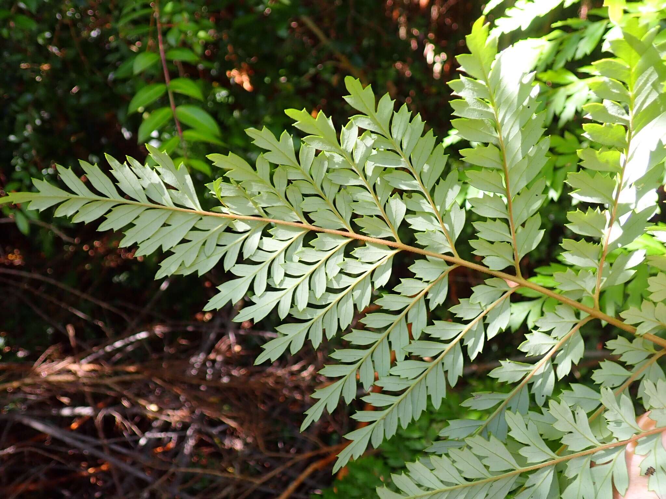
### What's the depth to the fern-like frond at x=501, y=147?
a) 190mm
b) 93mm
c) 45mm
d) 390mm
d)

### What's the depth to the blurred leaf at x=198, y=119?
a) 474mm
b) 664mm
b)

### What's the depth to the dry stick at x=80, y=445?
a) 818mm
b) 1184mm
a)

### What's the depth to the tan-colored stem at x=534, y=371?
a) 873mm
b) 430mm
b)

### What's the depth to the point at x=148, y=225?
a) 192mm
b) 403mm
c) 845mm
b)

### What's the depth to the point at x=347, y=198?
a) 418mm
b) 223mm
a)

